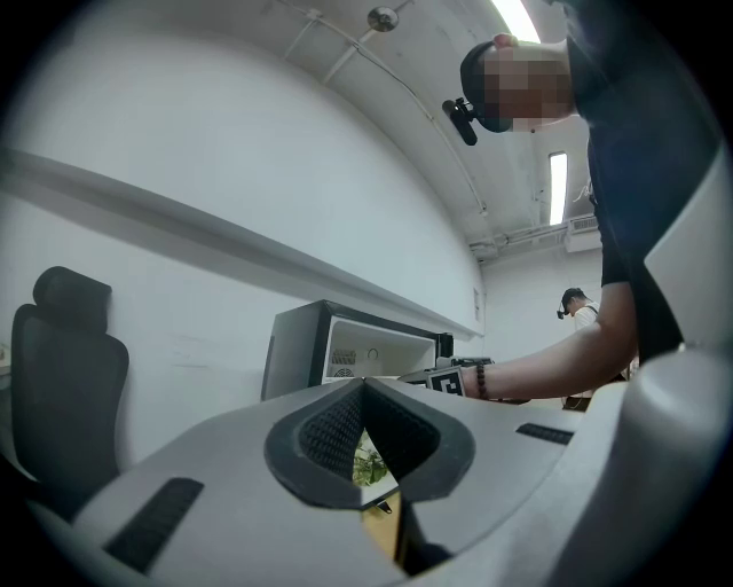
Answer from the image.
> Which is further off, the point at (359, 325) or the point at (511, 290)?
point at (511, 290)
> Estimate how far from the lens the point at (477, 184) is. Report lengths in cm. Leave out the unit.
180
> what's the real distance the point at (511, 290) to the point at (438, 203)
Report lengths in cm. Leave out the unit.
221
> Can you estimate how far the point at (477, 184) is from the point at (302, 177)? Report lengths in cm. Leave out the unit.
227
